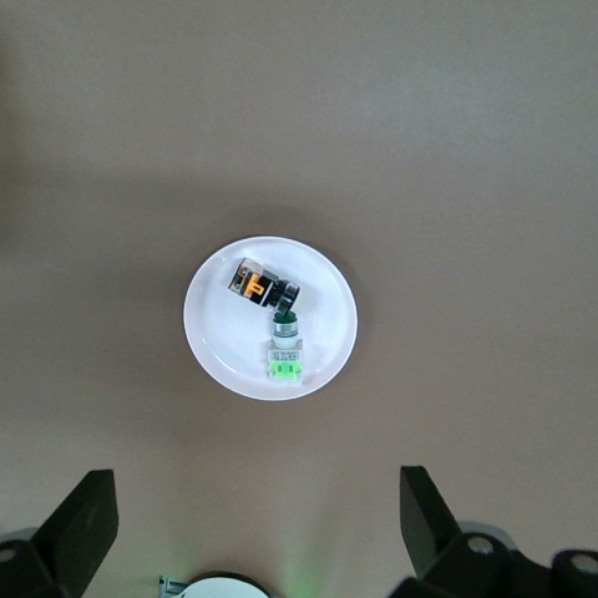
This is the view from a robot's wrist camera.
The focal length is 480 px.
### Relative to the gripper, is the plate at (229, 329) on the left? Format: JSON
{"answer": true}

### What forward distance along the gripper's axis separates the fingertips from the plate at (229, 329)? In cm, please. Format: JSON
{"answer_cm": 36.7}

